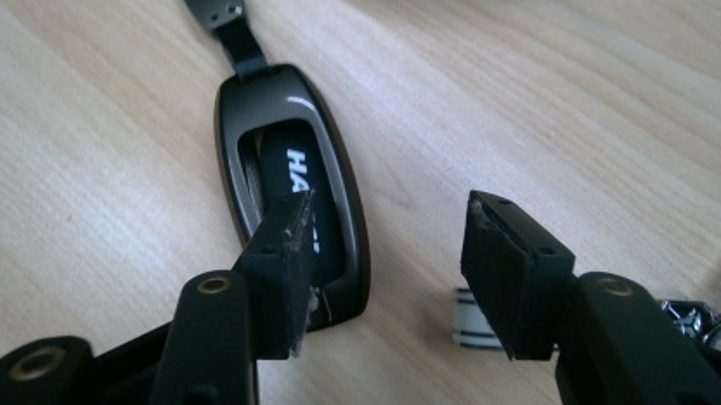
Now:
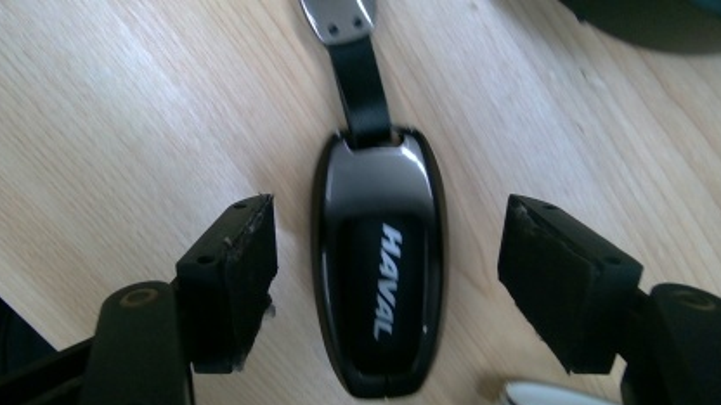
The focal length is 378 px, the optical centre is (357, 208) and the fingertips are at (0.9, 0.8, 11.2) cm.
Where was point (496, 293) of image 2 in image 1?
[420, 206]
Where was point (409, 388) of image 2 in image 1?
[353, 312]
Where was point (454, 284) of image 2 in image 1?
[368, 199]
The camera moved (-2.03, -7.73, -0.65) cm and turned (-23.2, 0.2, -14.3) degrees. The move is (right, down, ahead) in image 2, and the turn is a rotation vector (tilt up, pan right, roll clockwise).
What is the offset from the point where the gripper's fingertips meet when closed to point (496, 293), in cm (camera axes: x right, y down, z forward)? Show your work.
Same point in image 1: (420, 206)
Lens distortion: small
Corrected for the turn = (420, 206) rotated by (23.2, -0.2, 14.3) degrees = (442, 63)
Disparity in y = 63 - 293 = -230 px
Pixels from centre = 63 - 208 = -145 px
Depth = (focal length × move down - pixels from centre × move ahead) / disparity = (378 × (-7.73) - (-145) × (-0.65)) / (-230) = (-2921.94 - 94.25) / (-230) = -3016.19 / (-230) = 13.1 cm
Right of the camera = (x - centre x) × depth / focal length = (496 - 357) × 13.1 / 378 = 4.8 cm
Down from the camera = (y - centre y) × depth / focal length = (293 - 208) × 13.1 / 378 = 2.9 cm
From the fingertips = (right, down, depth) - fingertips = (4.8, 2.9, 13.1) - (0.9, 0.8, 11.2) = (3.9, 2.1, 1.9) cm
Between the fingers? no
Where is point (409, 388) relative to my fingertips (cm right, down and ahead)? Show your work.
Same point in image 1: (353, 312)
Lens distortion: small
Corrected for the turn = (353, 312) rotated by (23.2, -0.2, 14.3) degrees = (346, 153)
Disparity in y = 153 - 388 = -235 px
Pixels from centre = 153 - 208 = -55 px
Depth = (focal length × move down - pixels from centre × move ahead) / disparity = (378 × (-7.73) - (-55) × (-0.65)) / (-235) = (-2921.94 - 35.75) / (-235) = -2957.69 / (-235) = 12.6 cm
Right of the camera = (x - centre x) × depth / focal length = (409 - 357) × 12.6 / 378 = 1.7 cm
Down from the camera = (y - centre y) × depth / focal length = (388 - 208) × 12.6 / 378 = 6.0 cm
From the fingertips = (right, down, depth) - fingertips = (1.7, 6.0, 12.6) - (0.9, 0.8, 11.2) = (0.8, 5.2, 1.4) cm
Between the fingers? no
